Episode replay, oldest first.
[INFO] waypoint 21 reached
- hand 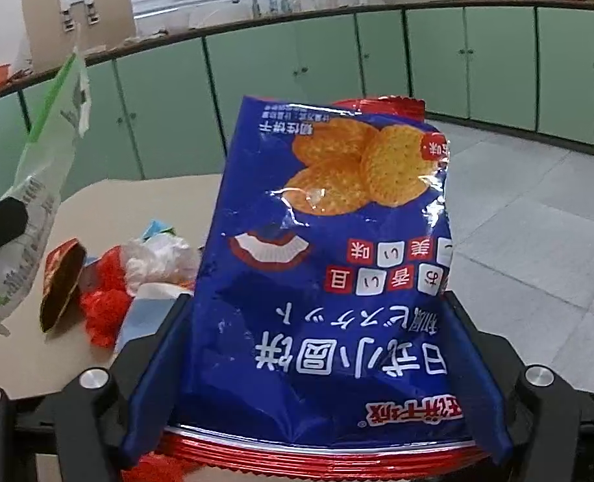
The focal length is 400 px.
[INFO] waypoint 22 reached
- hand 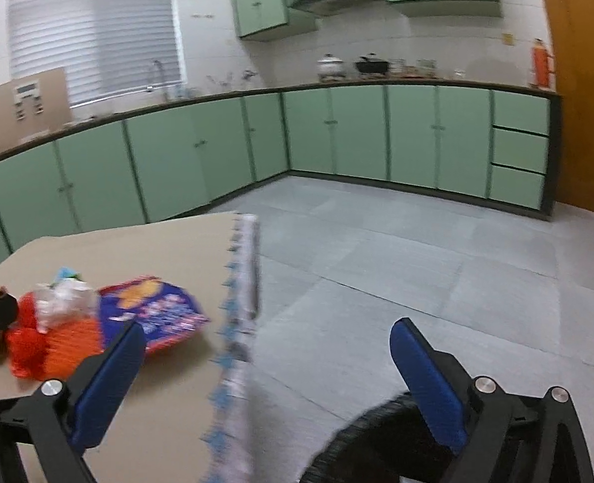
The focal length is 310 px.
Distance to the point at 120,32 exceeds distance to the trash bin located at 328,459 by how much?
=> 52.4 inches
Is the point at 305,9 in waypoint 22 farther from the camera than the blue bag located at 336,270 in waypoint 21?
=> yes
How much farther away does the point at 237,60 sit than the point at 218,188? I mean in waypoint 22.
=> 17.3 inches
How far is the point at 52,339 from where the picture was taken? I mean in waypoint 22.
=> 8.2 inches
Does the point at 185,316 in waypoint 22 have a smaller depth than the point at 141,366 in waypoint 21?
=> no
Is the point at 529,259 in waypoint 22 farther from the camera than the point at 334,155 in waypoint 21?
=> yes
